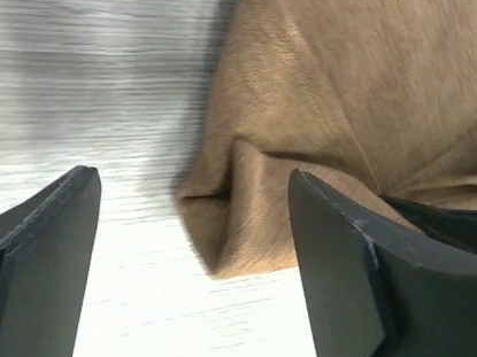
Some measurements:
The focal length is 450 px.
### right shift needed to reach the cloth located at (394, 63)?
yes

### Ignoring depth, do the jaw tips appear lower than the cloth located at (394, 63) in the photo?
Yes.

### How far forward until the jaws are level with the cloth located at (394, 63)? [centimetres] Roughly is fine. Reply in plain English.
Counting only the direction the gripper points, the cloth located at (394, 63) is ahead of the jaw tips by 8 cm.

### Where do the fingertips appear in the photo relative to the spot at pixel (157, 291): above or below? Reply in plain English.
The fingertips appear above the spot at pixel (157, 291) in the photo.

